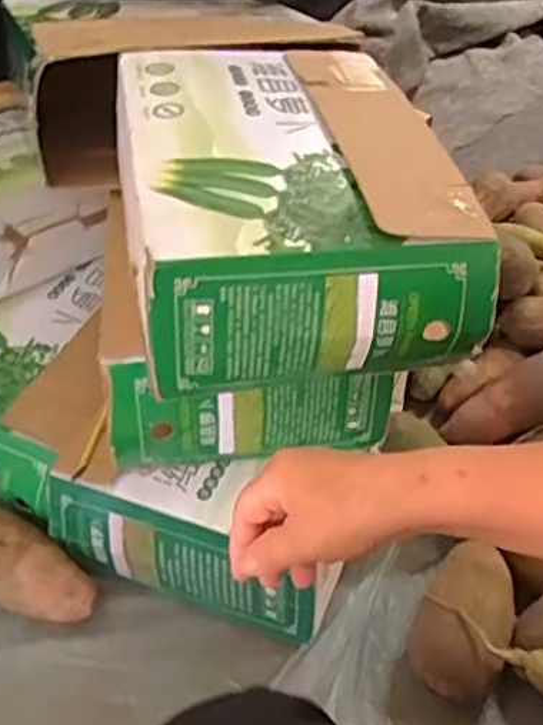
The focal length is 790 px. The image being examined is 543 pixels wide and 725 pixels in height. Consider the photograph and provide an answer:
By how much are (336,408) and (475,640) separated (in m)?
0.238

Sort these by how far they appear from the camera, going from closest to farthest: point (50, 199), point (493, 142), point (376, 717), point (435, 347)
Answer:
point (435, 347)
point (376, 717)
point (50, 199)
point (493, 142)

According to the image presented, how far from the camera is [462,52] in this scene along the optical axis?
1.820 meters

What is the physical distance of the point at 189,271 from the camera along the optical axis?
53.9 cm

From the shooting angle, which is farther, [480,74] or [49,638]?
[480,74]

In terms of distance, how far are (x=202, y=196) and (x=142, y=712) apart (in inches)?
18.42

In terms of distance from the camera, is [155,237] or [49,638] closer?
[155,237]

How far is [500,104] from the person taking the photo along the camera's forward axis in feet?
5.431

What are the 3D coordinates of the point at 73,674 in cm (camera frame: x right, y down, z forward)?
(-18.2, 28.7, 77.4)

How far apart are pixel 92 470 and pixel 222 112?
350 millimetres

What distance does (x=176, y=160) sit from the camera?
622 millimetres

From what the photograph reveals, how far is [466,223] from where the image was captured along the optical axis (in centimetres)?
57.8

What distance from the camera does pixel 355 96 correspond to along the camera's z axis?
718mm

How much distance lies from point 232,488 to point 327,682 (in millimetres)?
214

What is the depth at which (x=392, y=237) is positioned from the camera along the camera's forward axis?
564 mm

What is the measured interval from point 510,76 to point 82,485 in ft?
4.664

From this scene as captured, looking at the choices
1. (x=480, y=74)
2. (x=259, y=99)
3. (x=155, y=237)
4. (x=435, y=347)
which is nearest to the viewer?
(x=155, y=237)

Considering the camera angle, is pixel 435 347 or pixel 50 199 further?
pixel 50 199

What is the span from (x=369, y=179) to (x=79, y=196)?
44.1cm

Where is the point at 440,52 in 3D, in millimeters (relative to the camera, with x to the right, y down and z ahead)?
(397, -729, 1797)

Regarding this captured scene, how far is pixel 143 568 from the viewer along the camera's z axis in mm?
799

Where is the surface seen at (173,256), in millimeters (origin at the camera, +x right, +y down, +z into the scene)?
(-66, -72, 534)

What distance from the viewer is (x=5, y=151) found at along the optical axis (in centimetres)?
93.4
